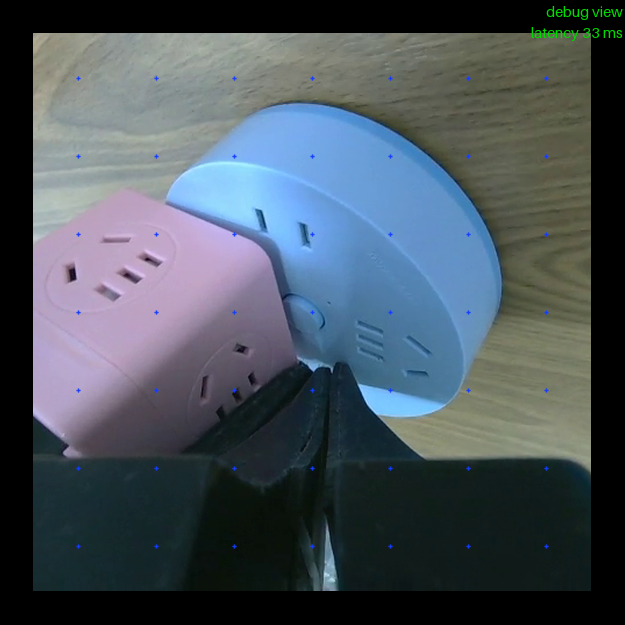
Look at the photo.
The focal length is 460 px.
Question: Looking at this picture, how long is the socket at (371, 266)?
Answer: 3 inches.

